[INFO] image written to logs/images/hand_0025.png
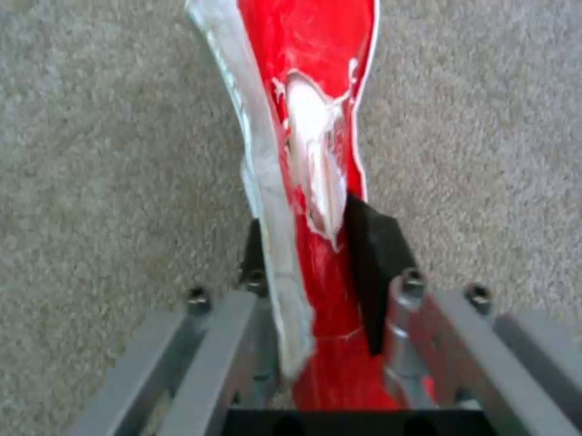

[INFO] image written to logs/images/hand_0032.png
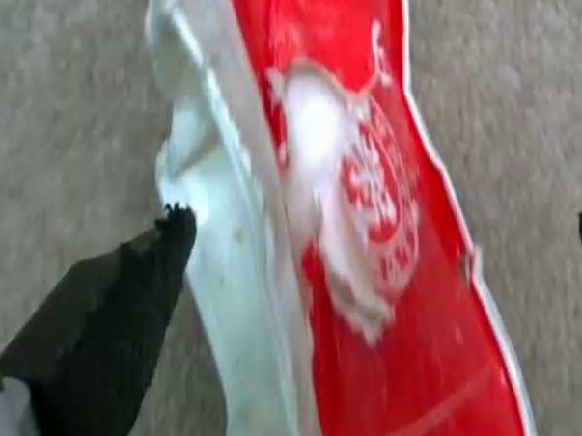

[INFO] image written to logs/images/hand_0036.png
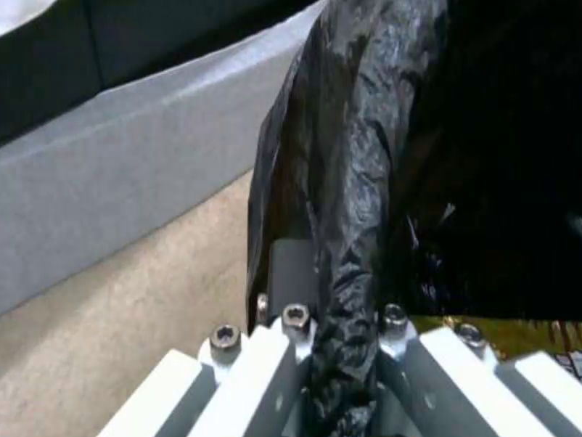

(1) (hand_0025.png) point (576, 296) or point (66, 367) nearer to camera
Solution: point (66, 367)
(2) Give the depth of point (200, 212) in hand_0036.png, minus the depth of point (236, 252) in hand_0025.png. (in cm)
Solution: 48.1 centimetres
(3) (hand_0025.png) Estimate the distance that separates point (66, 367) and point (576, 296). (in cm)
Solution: 25.5 centimetres
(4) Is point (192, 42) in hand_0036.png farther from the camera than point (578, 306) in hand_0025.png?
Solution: yes
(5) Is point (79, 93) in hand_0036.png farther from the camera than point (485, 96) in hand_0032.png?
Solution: yes
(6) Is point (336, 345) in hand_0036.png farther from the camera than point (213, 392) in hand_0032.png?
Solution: no
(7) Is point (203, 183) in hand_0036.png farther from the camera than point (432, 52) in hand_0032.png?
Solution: yes
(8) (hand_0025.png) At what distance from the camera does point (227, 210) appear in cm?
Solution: 13.4 centimetres
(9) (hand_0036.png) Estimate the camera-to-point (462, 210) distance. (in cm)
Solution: 25.5 centimetres
